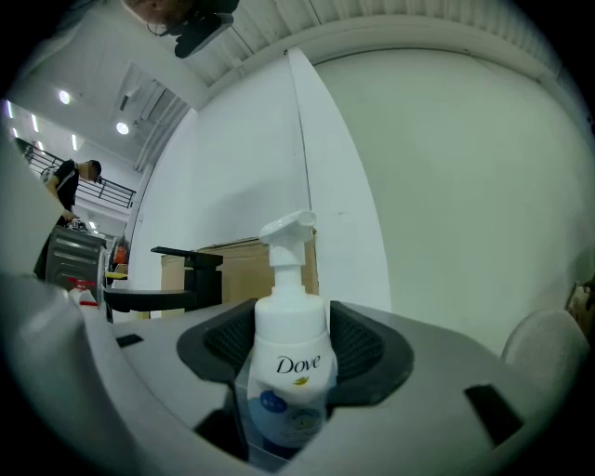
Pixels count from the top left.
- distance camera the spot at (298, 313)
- Close to 72 mm.
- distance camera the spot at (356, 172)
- Close to 196 mm.
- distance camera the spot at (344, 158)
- Close to 210 mm.
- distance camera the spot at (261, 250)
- Close to 219 mm.
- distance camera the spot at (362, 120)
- Close to 393 mm.
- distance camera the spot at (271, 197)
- Close to 291 mm.
